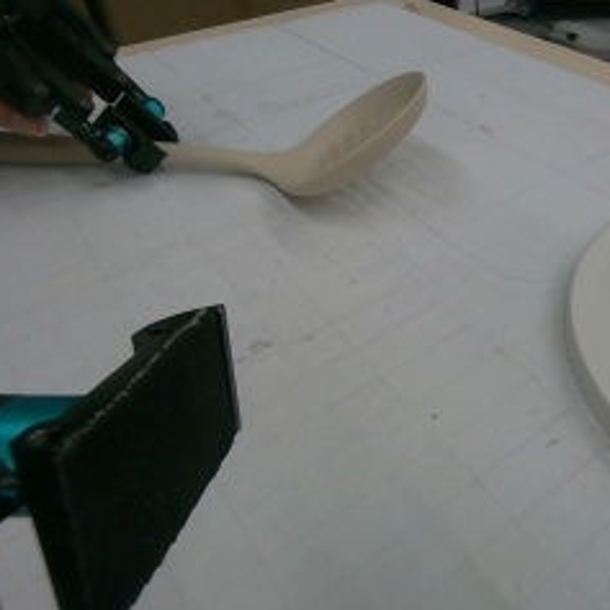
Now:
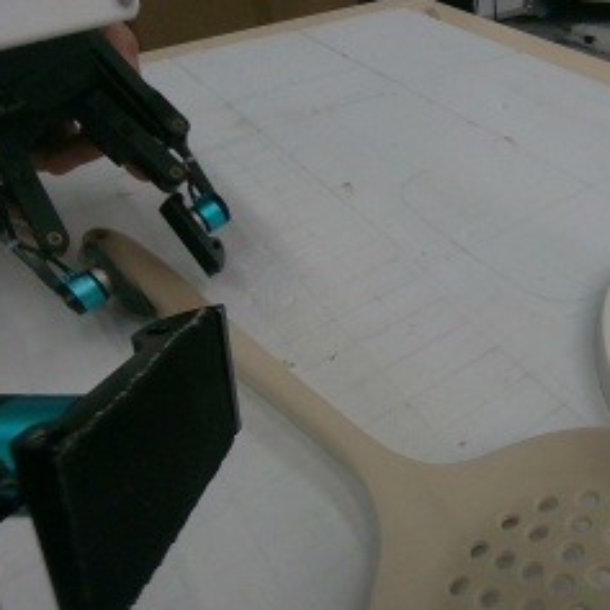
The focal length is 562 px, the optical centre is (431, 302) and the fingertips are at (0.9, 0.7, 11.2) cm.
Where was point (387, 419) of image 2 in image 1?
[361, 394]
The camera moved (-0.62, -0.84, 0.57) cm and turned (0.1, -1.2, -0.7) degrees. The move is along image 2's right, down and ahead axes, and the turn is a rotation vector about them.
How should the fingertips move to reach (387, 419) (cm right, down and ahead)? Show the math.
In image 1: (361, 394)
Lens distortion: small
Corrected for the turn = (361, 394) rotated by (-0.1, 1.2, 0.7) degrees = (372, 394)
Disparity in y = 394 - 419 = -25 px
Pixels from centre = 394 - 302 = 92 px
Depth = (focal length * move down - pixels from centre * move ahead) / disparity = (562 * (-0.84) - 92 * 0.57) / (-25) = (-472.08 - 52.44) / (-25) = -524.52 / (-25) = 21.0 cm
Right of the camera = (x - centre x) * depth / focal length = (387 - 431) * 21.0 / 562 = -1.6 cm
Down from the camera = (y - centre y) * depth / focal length = (419 - 302) * 21.0 / 562 = 4.4 cm
Offset = (right, down, depth) - fingertips = (-1.6, 4.4, 21.0) - (0.9, 0.7, 11.2) = (-2.5, 3.7, 9.8) cm
If I closed now, would that point be between the fingertips? no
